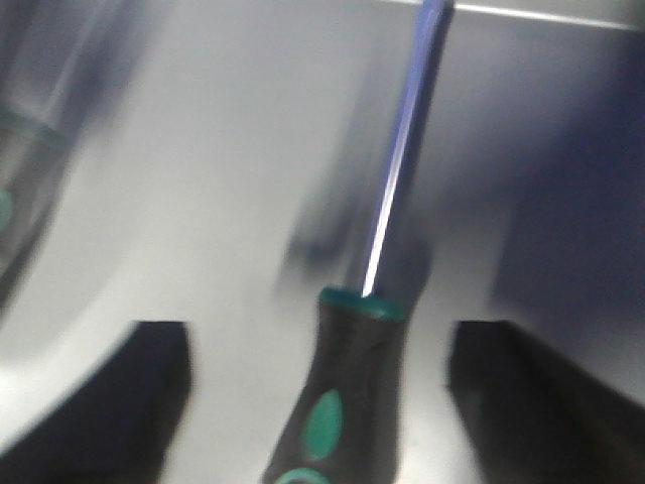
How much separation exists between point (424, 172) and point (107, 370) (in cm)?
9.7

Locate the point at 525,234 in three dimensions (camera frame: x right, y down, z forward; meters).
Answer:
(0.056, 0.003, 0.138)

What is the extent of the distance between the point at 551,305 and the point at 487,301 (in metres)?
0.016

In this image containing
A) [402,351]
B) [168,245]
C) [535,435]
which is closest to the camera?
[535,435]

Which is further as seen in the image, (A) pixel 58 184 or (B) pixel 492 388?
(A) pixel 58 184

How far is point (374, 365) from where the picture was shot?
5.02 inches

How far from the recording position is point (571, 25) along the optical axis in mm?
141

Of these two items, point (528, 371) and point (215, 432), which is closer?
point (528, 371)

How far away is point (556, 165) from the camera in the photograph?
5.43 inches

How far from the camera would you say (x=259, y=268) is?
0.511 feet

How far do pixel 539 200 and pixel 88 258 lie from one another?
0.477ft

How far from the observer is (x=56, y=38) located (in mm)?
185

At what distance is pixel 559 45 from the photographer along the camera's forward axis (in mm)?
141

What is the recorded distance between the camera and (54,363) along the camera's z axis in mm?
168

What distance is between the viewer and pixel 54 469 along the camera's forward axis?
2.52 inches

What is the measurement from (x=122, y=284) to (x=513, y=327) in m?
0.125

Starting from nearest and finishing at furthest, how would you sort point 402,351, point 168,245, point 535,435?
point 535,435, point 402,351, point 168,245

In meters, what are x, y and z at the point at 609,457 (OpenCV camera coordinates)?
(0.037, 0.030, 0.065)

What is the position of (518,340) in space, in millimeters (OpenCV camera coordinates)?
(38, 23, 97)

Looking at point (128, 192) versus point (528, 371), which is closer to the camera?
point (528, 371)

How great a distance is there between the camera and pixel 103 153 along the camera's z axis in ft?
0.580

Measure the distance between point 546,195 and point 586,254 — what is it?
0.74 inches

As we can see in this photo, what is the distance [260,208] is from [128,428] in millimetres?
92
